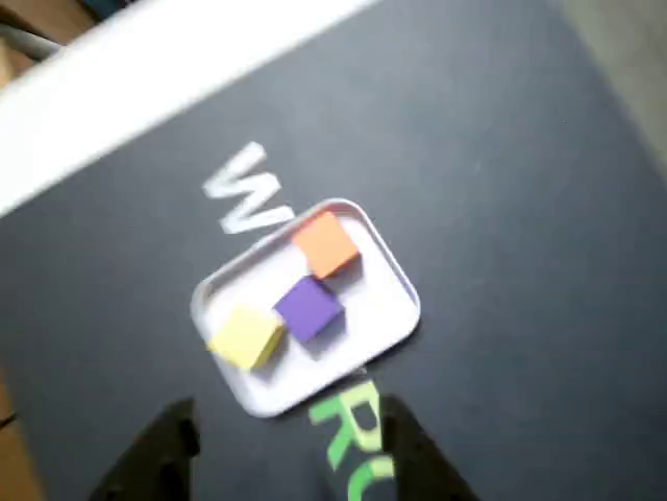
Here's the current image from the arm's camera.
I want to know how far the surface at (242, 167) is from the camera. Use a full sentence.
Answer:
The surface at (242, 167) appears at a camera distance of 21.2 cm.
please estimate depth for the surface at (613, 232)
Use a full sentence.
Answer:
The image puts the surface at (613, 232) at a depth of 19.2 cm.
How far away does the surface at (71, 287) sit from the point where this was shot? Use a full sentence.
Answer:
The camera's distance to the surface at (71, 287) comes out to 22.1 cm.
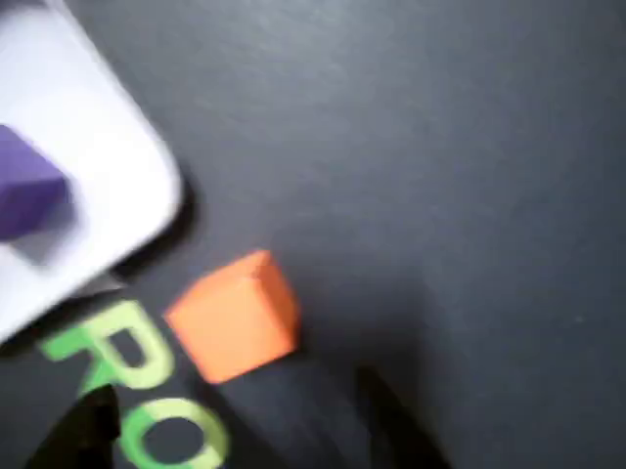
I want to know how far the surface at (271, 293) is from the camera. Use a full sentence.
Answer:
The surface at (271, 293) appears at a camera distance of 9.6 cm.
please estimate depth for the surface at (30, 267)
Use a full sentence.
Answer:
The image puts the surface at (30, 267) at a depth of 11.1 cm.
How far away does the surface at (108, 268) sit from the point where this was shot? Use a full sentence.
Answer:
The camera's distance to the surface at (108, 268) comes out to 11.5 cm.
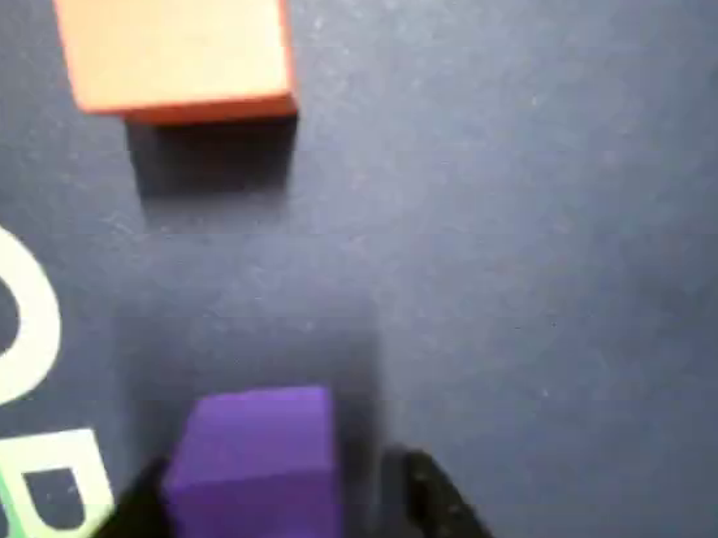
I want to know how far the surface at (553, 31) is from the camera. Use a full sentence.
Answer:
The surface at (553, 31) appears at a camera distance of 7.9 cm.
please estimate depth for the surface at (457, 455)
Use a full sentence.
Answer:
The image puts the surface at (457, 455) at a depth of 10.2 cm.
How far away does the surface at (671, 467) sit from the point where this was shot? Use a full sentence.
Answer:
The camera's distance to the surface at (671, 467) comes out to 10.7 cm.
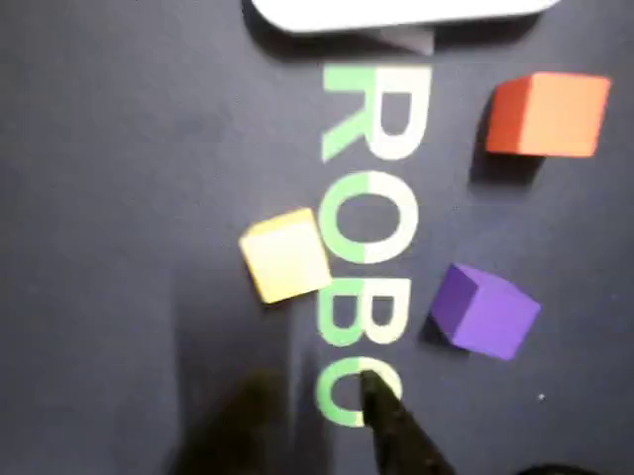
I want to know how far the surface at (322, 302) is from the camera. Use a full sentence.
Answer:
The surface at (322, 302) appears at a camera distance of 15.5 cm.
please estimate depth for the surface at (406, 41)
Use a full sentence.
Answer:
The image puts the surface at (406, 41) at a depth of 12.1 cm.
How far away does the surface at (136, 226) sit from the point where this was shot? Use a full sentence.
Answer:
The camera's distance to the surface at (136, 226) comes out to 14.3 cm.
